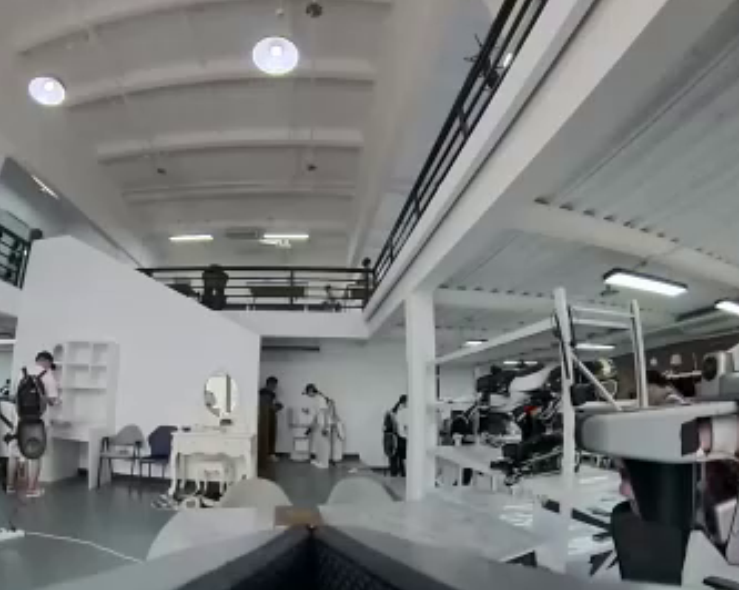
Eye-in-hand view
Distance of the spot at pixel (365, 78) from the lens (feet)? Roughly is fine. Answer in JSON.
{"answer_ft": 20}
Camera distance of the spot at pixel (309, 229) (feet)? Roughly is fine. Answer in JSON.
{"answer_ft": 35}
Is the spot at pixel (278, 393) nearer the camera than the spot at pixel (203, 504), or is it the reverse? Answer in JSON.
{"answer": "spot at pixel (203, 504)"}
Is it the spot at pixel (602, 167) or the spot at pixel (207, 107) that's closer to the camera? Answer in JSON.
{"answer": "spot at pixel (602, 167)"}
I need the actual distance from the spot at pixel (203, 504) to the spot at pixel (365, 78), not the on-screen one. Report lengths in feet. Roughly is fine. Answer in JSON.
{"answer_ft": 24}
